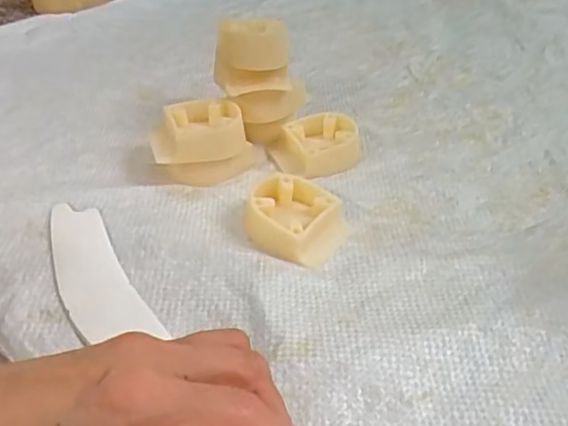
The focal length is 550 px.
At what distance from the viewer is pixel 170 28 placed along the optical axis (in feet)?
1.884

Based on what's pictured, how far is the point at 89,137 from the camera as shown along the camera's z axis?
40.3 cm

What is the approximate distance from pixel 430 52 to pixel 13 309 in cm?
44.4

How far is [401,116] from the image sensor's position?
1.472 ft

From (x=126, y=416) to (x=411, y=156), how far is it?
0.962 ft

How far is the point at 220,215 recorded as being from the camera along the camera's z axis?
1.125 feet

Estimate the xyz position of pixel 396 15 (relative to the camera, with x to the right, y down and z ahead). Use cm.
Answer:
(12.6, -22.3, 61.5)

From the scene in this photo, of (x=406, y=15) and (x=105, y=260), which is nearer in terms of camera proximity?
(x=105, y=260)

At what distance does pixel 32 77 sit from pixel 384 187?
0.321m

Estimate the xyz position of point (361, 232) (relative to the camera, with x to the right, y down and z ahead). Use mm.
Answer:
(47, 12, 333)

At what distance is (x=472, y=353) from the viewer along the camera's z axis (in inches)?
10.27

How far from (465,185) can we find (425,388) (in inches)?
6.63

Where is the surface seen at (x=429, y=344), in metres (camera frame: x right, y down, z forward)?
(0.069, 0.063, 0.261)

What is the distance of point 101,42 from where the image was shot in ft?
1.778

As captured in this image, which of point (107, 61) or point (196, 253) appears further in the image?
point (107, 61)

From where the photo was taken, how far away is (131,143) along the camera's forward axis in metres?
0.394

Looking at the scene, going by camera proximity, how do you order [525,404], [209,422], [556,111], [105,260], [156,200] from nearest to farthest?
[209,422], [525,404], [105,260], [156,200], [556,111]

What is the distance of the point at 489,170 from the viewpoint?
38.7 cm

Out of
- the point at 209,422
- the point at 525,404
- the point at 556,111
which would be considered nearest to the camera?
the point at 209,422

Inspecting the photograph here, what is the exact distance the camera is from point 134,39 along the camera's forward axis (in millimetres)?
550

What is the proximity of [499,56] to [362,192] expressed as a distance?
0.275 meters

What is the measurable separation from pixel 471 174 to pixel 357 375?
19.3cm

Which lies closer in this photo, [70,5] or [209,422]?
[209,422]
